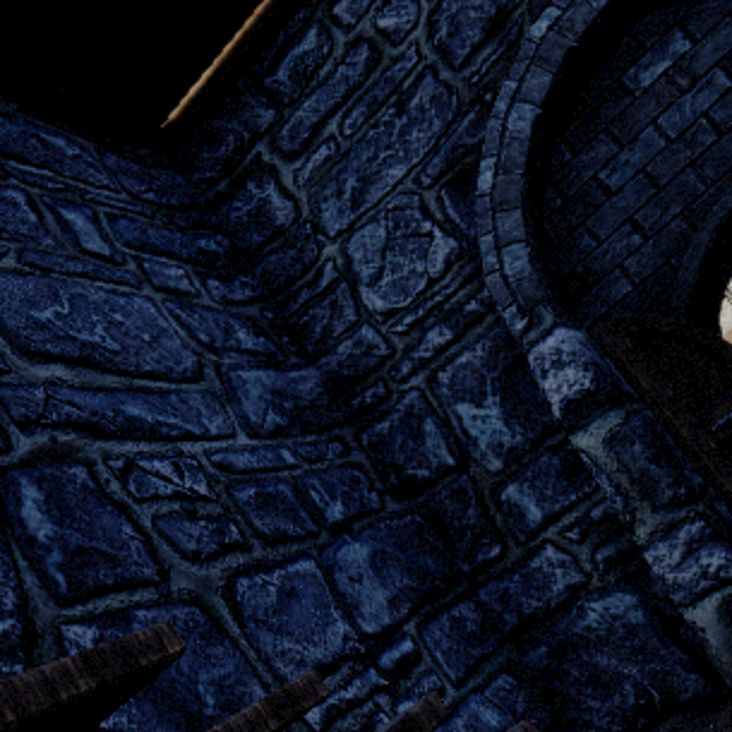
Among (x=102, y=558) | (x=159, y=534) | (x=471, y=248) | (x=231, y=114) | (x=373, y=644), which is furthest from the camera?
(x=231, y=114)

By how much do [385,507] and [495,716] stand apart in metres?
1.40

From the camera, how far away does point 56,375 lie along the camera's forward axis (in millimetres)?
3502

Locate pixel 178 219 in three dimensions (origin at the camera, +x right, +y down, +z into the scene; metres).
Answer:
(-1.29, -1.01, 5.60)

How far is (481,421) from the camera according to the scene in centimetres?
489

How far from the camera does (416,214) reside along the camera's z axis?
5.17 meters

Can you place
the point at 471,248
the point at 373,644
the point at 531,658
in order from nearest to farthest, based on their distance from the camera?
the point at 373,644
the point at 531,658
the point at 471,248

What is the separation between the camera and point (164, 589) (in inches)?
121

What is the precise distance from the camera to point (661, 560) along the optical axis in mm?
4083

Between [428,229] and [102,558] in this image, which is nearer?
[102,558]

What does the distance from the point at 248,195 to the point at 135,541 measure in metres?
3.31

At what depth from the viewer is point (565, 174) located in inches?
201

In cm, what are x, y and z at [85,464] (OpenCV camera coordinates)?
(-115, 42, 324)

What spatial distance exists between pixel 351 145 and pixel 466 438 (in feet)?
7.13

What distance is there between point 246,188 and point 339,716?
3.89 meters

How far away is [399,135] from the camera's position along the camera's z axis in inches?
207

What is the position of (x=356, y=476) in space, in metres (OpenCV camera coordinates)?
(-0.05, 0.72, 4.87)

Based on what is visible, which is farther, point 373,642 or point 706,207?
point 706,207

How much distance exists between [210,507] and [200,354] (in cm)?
119

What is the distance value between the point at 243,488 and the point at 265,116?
306 cm

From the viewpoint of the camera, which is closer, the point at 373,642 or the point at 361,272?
the point at 373,642

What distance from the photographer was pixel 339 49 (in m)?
5.51

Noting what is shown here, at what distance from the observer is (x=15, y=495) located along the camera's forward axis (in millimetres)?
2877
